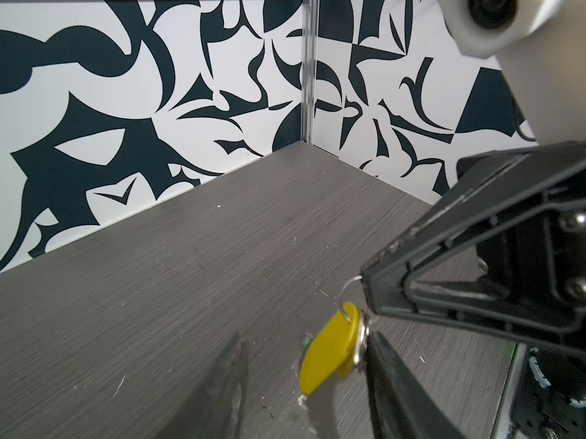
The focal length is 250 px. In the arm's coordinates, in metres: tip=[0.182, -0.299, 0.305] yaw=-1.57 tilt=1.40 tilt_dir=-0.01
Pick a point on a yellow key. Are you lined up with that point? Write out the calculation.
Yellow key: pixel (327, 351)
Where the gripper would land if it went straight down: (302, 366)
Error right in the image: about 0.009 m
Error up in the image: about 0.000 m
Image right, in the arm's axes = (cos(yaw), sin(yaw)) = (cos(-1.57), sin(-1.57)) = (0.001, -1.000)
Image up, in the arm's axes = (-sin(yaw), cos(yaw)) = (1.000, 0.001)
Move = error right * image right + error up * image up = 0.009 * (0.001, -1.000) + 0.000 * (1.000, 0.001) = (0.000, -0.009) m
Goal = tip + move = (0.182, -0.299) + (0.000, -0.009) = (0.182, -0.308) m
Distance to move = sqrt(0.000^2 + (-0.009)^2) = 0.009 m
Lined up (within 0.02 m)? 0.009 < 0.02, so yes
